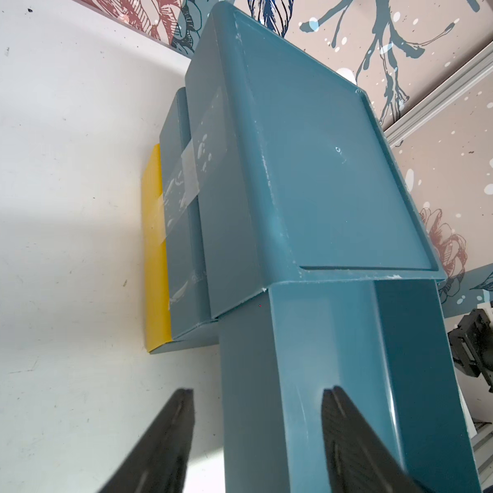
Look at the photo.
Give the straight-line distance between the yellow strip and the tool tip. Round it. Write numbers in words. Twenty-six centimetres
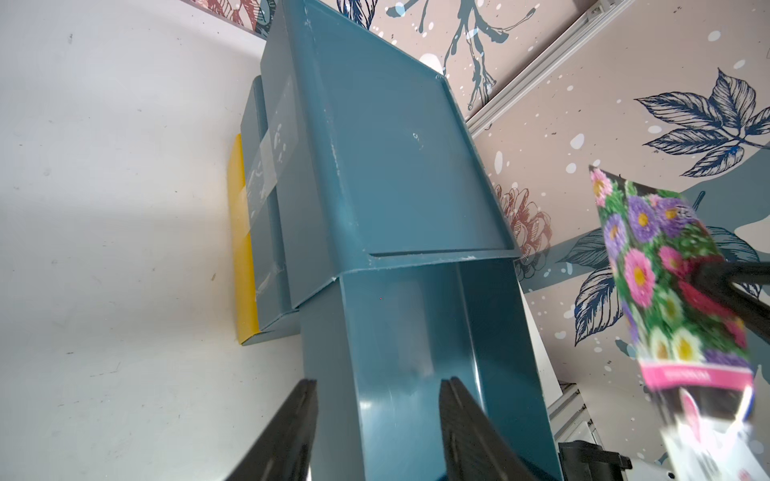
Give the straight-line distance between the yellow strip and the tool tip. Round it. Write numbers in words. Twenty-one centimetres
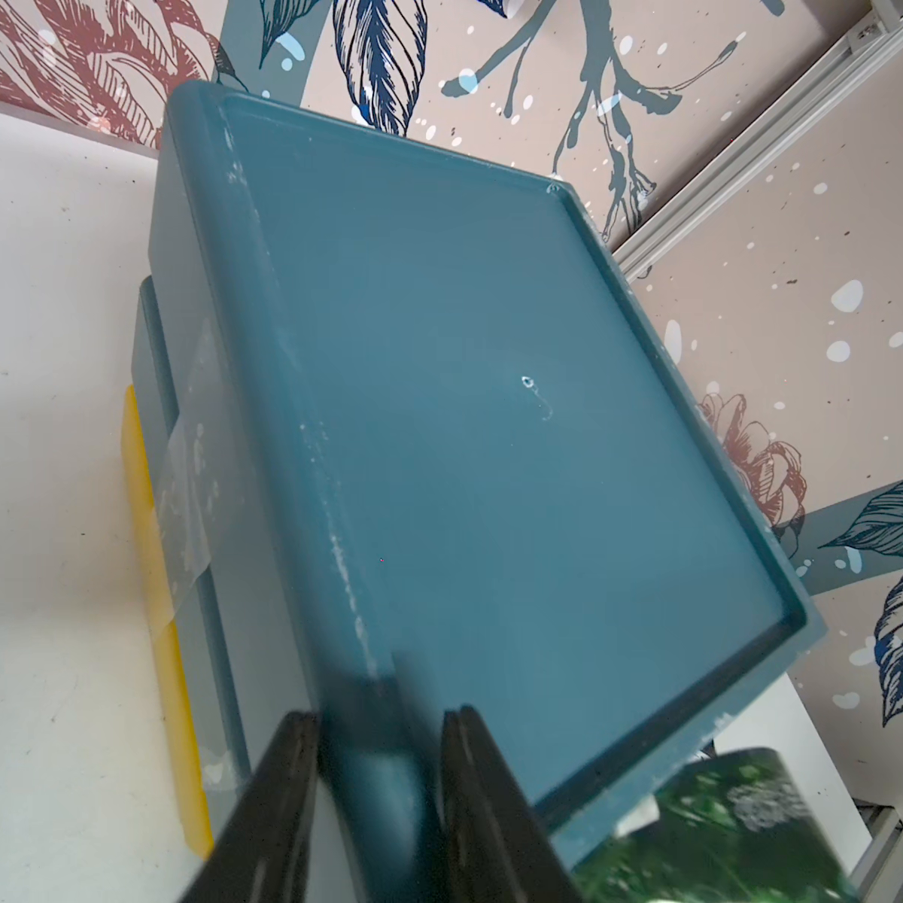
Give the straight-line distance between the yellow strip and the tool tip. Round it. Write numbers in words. Twenty centimetres
